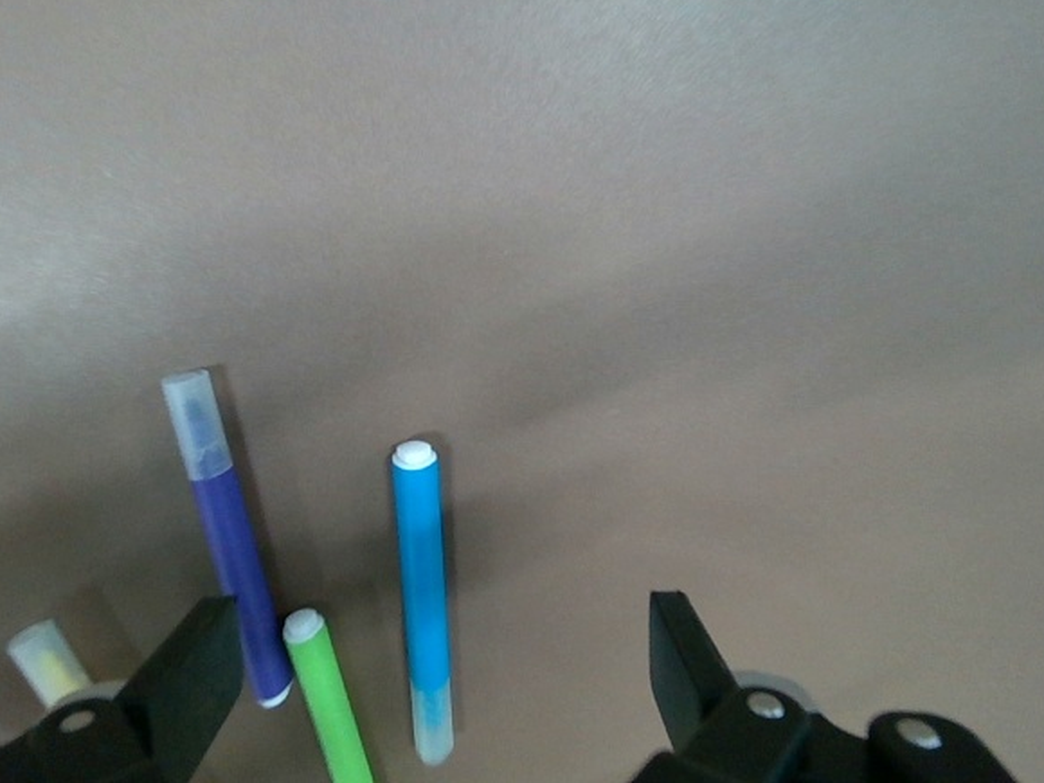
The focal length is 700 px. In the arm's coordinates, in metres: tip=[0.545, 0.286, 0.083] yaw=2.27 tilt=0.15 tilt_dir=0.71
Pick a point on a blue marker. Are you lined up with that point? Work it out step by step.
Blue marker: at (189, 395)
Going straight down, the gripper lands at: (458, 455)
Offset right in the picture ≈ -0.090 m
Offset up in the picture ≈ 0.026 m
Picture right, in the arm's axes = (cos(yaw), sin(yaw)) = (cos(2.27), sin(2.27)) = (-0.644, 0.765)
Picture up, in the arm's axes = (-sin(yaw), cos(yaw)) = (-0.765, -0.644)
Move = offset right × picture right + offset up × picture up = -0.090 × (-0.644, 0.765) + 0.026 × (-0.765, -0.644) = (0.038, -0.086) m
Target = tip + move = (0.545, 0.286) + (0.038, -0.086) = (0.583, 0.200) m
Length of the move = √(0.038² + (-0.086)²) = 0.094 m
Lined up (within 0.02 m)? 0.094 ≥ 0.02, so no
